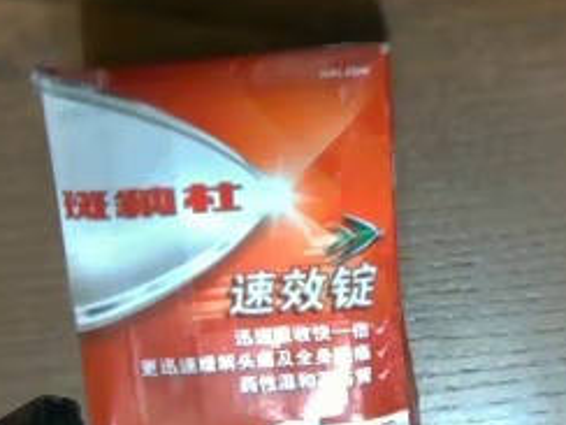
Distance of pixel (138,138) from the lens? 14.7 centimeters.
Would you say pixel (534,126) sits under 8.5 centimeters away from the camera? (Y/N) N.
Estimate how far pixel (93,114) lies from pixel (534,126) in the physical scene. 9.9 centimeters.
